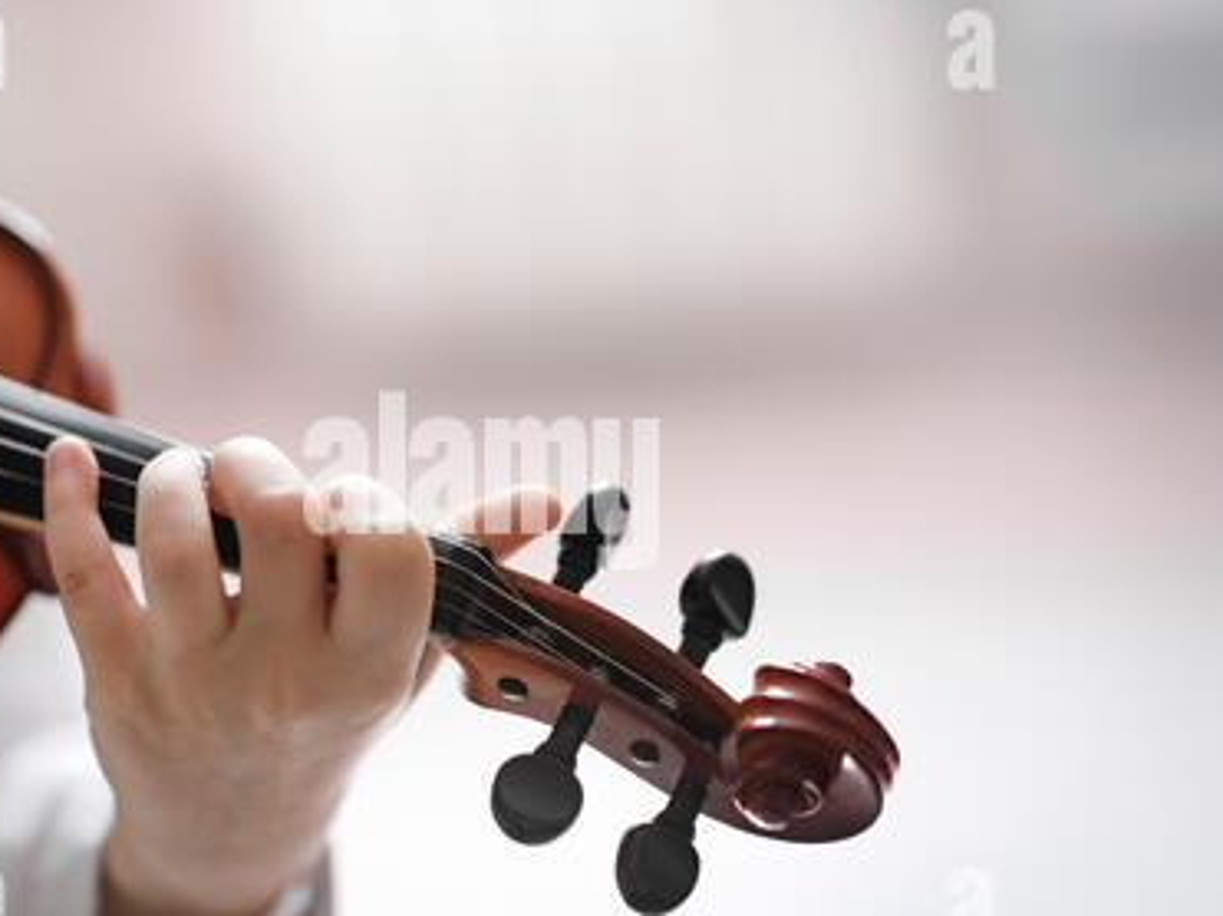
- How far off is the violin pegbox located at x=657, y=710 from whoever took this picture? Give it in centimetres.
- 45.6 centimetres.
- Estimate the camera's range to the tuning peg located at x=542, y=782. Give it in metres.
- 0.431 metres.
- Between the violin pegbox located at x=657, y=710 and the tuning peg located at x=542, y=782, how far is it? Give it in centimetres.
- 4.0 centimetres.
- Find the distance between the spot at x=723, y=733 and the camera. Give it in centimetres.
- 45.4 centimetres.
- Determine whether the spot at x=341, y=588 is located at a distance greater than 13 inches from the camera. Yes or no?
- Yes.
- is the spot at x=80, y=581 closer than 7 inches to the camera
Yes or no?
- No.
